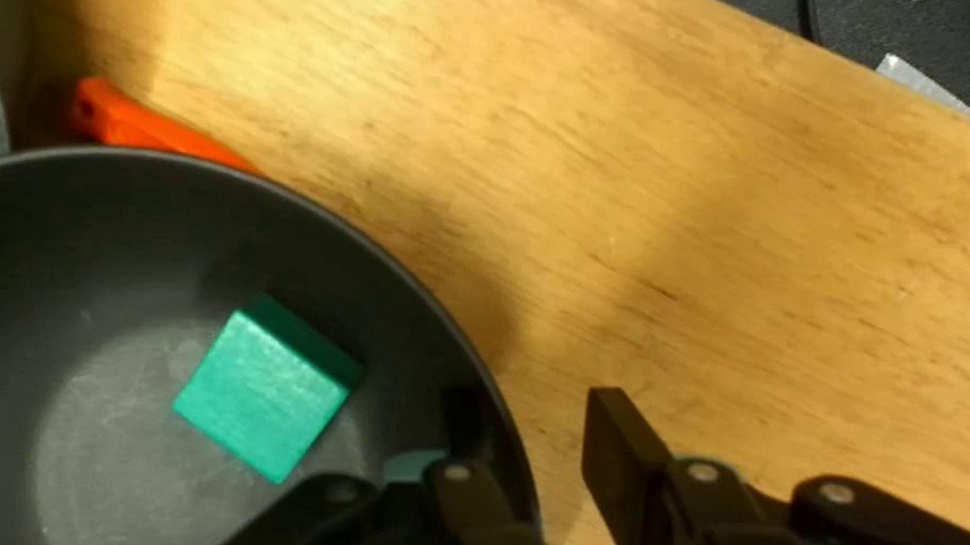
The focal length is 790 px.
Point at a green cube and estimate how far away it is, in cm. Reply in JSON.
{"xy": [261, 397], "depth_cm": 19.7}
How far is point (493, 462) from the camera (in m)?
0.15
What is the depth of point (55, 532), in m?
0.21
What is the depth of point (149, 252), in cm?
18.4
